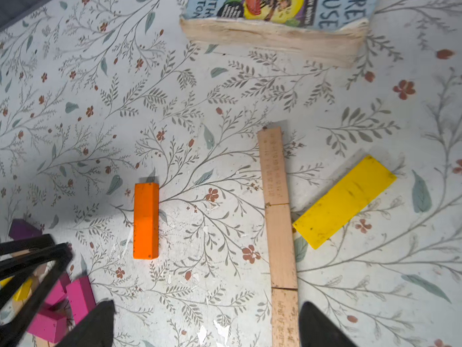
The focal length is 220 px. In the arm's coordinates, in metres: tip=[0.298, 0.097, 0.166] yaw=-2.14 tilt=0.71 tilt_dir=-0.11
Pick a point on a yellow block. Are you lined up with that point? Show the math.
Yellow block: pixel (345, 199)
Going straight down, the gripper lands at: (262, 261)
Error right in the image ≈ 0.078 m
Error up in the image ≈ 0.057 m
Image right, in the arm's axes = (cos(yaw), sin(yaw)) = (cos(-2.14), sin(-2.14)) = (-0.539, -0.842)
Image up, in the arm's axes = (-sin(yaw), cos(yaw)) = (0.842, -0.539)
Move = error right × image right + error up × image up = 0.078 × (-0.539, -0.842) + 0.057 × (0.842, -0.539) = (0.006, -0.096) m
Target = tip + move = (0.298, 0.097) + (0.006, -0.096) = (0.304, 0.001) m
Length of the move = √(0.006² + (-0.096)²) = 0.096 m
Lined up (within 0.02 m)? 0.096 ≥ 0.02, so no
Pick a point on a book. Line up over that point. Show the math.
Book: pixel (271, 39)
Going straight down, the gripper lands at: (262, 261)
Error right in the image ≈ 0.021 m
Error up in the image ≈ 0.213 m
Image right, in the arm's axes = (cos(yaw), sin(yaw)) = (cos(-2.14), sin(-2.14)) = (-0.539, -0.842)
Image up, in the arm's axes = (-sin(yaw), cos(yaw)) = (0.842, -0.539)
Move = error right × image right + error up × image up = 0.021 × (-0.539, -0.842) + 0.213 × (0.842, -0.539) = (0.168, -0.132) m
Target = tip + move = (0.298, 0.097) + (0.168, -0.132) = (0.466, -0.035) m
Length of the move = √(0.168² + (-0.132)²) = 0.214 m
Already lined up (within 0.02 m)? 0.214 ≥ 0.02, so no
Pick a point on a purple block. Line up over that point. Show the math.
Purple block: pixel (21, 229)
Going straight down, the gripper lands at: (262, 261)
Error right in the image ≈ -0.386 m
Error up in the image ≈ 0.028 m
Image right, in the arm's axes = (cos(yaw), sin(yaw)) = (cos(-2.14), sin(-2.14)) = (-0.539, -0.842)
Image up, in the arm's axes = (-sin(yaw), cos(yaw)) = (0.842, -0.539)
Move = error right × image right + error up × image up = -0.386 × (-0.539, -0.842) + 0.028 × (0.842, -0.539) = (0.232, 0.310) m
Target = tip + move = (0.298, 0.097) + (0.232, 0.310) = (0.530, 0.407) m
Length of the move = √(0.232² + 0.310²) = 0.387 m
Already lined up (within 0.02 m)? 0.387 ≥ 0.02, so no
